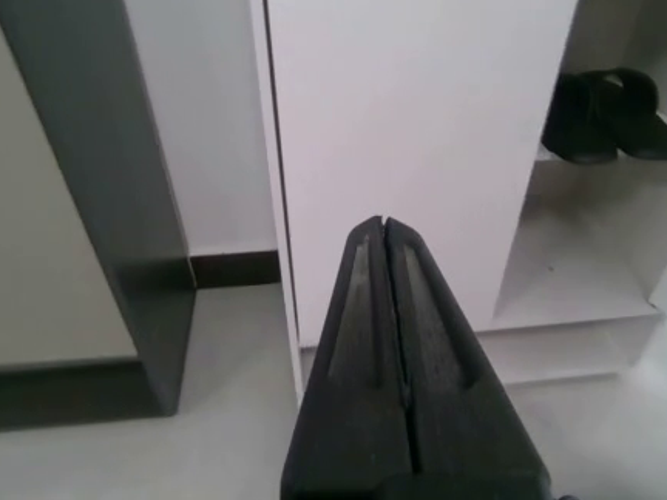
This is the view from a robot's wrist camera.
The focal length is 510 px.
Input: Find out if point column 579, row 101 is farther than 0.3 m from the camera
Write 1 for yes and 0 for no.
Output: 1
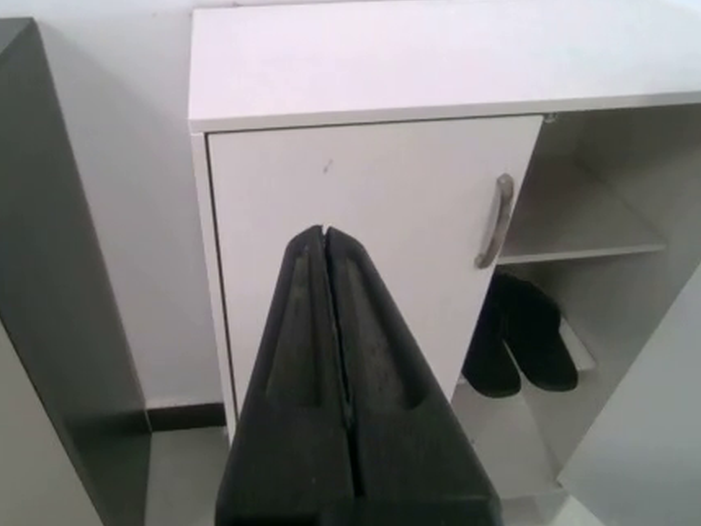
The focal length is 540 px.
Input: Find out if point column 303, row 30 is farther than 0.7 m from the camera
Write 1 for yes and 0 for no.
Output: 0
